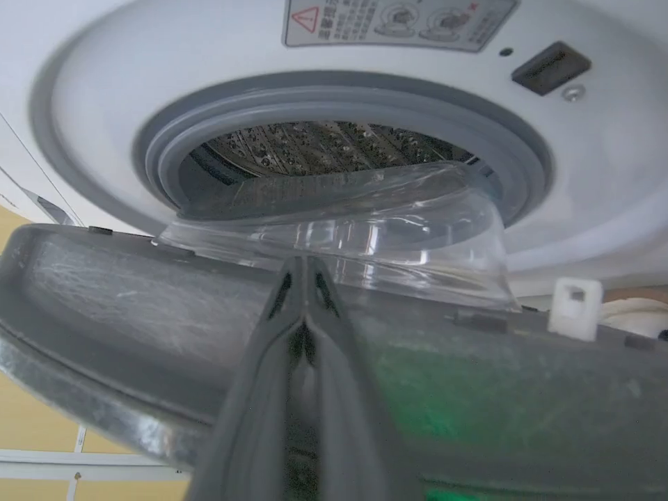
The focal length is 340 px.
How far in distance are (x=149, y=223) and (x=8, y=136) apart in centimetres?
17.8

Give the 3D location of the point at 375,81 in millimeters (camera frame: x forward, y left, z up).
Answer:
(174, -21, 86)

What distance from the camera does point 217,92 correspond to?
0.586 ft

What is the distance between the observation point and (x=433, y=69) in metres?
0.16

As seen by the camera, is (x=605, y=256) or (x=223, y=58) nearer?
(x=223, y=58)

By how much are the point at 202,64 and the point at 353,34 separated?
0.241 feet

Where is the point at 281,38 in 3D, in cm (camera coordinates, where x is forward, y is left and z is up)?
(14.5, 2.3, 9.3)

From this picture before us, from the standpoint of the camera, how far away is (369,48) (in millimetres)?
152

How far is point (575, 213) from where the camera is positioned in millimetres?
299

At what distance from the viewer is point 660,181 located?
0.777 feet

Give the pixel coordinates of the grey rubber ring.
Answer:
[341,105]

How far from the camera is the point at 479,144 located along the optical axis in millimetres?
213

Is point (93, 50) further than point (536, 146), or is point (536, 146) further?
point (536, 146)

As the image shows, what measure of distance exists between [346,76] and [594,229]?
0.901 ft

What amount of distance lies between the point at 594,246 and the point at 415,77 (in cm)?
27.8

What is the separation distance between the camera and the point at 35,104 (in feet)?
0.56

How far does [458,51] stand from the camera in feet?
0.50

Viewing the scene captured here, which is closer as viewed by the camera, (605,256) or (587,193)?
(587,193)
